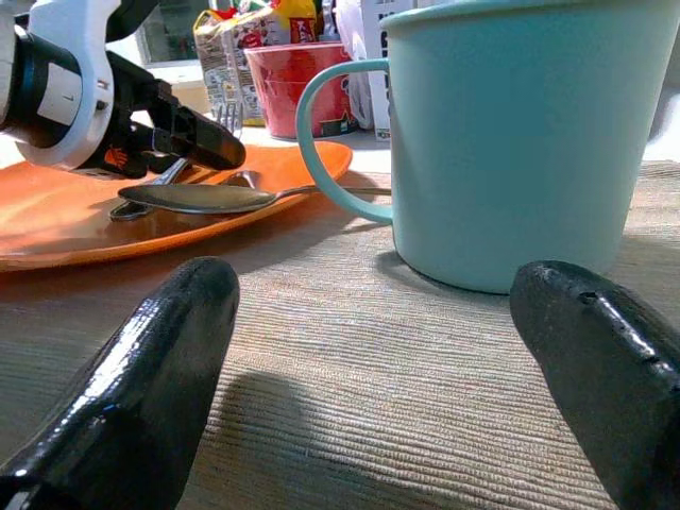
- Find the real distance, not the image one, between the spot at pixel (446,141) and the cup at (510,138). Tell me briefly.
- Somewhere around 17 millimetres.
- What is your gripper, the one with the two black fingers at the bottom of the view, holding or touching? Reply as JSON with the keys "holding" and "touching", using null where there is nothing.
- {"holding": null, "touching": null}
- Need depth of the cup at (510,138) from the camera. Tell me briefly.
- Approximately 109 millimetres.
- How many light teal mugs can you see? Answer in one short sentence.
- There is one light teal mug.
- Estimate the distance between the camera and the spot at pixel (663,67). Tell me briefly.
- Looks like 106 millimetres.
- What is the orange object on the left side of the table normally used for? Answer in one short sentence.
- It is a plate, normally used for serving or holding food.
